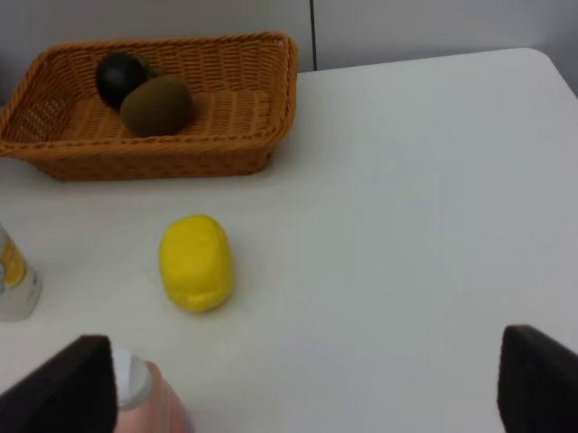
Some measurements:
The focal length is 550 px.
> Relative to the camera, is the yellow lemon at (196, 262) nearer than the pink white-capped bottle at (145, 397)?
No.
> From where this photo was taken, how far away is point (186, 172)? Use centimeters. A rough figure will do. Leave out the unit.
55
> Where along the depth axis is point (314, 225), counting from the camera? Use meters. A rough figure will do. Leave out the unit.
0.50
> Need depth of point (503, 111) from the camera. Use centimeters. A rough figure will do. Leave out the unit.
58
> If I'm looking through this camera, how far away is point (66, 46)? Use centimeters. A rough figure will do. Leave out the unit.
62
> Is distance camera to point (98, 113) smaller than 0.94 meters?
Yes.
